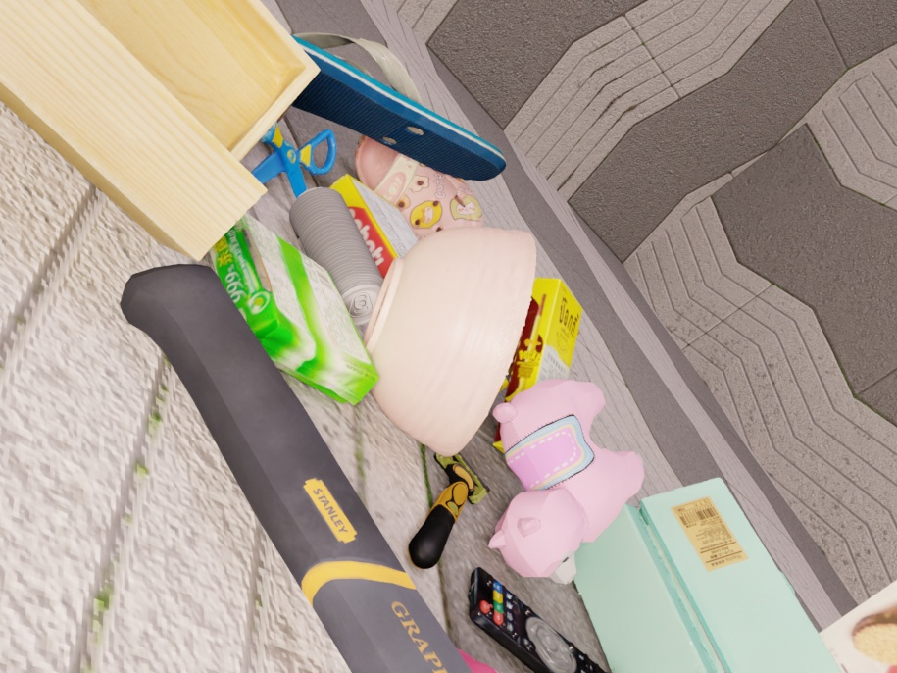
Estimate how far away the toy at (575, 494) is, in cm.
62.3
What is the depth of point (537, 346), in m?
0.73
